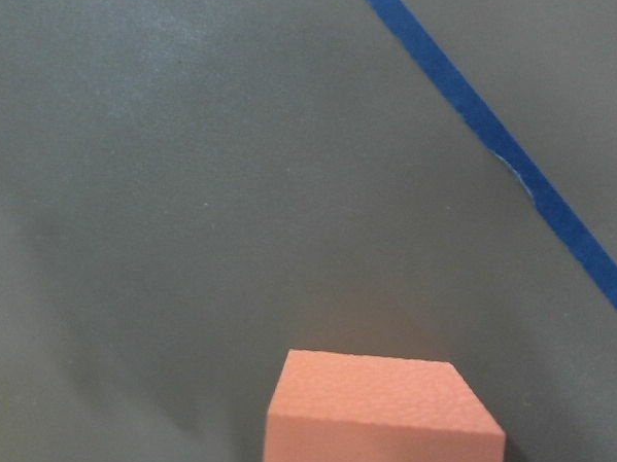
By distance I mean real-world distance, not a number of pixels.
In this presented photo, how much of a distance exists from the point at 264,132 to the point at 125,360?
0.11 meters

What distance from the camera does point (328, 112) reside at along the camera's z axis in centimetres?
18.3

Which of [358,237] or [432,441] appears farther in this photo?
[358,237]

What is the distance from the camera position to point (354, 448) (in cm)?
12.1

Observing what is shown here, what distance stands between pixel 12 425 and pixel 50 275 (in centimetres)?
6.4

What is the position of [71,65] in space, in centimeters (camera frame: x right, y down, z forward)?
(-9.4, -6.6, 18.9)

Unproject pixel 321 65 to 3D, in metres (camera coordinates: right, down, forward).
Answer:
(0.005, -0.064, 0.183)

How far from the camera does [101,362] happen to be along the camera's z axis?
0.621ft

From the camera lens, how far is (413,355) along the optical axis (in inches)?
7.10

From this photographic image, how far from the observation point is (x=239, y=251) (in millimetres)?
185

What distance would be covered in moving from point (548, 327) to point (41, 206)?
0.20 meters

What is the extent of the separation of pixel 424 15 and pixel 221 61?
0.08 m

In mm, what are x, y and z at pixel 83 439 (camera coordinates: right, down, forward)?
(-91, 85, 190)

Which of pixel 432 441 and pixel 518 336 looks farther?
pixel 518 336

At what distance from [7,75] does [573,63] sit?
21.9cm

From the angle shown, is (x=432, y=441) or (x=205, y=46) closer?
(x=432, y=441)

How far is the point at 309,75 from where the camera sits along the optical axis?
0.18 meters

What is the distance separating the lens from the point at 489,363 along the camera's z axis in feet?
0.59

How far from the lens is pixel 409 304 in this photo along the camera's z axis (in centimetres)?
18.1

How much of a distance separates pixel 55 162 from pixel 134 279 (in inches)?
2.25

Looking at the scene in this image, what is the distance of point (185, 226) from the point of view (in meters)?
0.19
